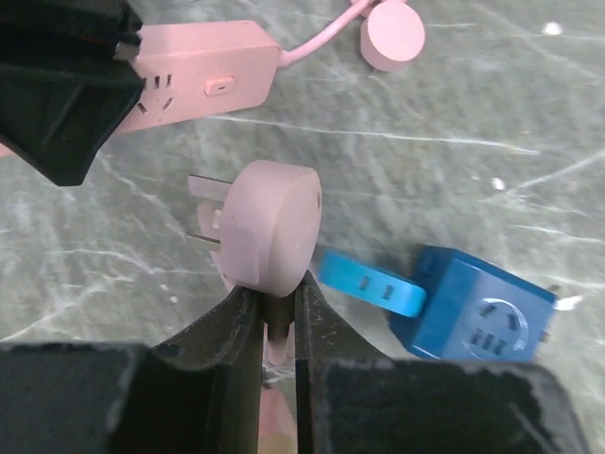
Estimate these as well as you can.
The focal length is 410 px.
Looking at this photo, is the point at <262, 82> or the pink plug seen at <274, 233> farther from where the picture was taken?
The point at <262, 82>.
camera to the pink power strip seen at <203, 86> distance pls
Approx. 20.8 cm.
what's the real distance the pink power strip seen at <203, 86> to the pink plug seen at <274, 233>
Approx. 14.1 cm.
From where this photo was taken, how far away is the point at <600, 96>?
Approx. 26.2 cm.
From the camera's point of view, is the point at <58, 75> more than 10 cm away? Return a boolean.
True
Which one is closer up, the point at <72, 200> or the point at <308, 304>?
The point at <308, 304>.
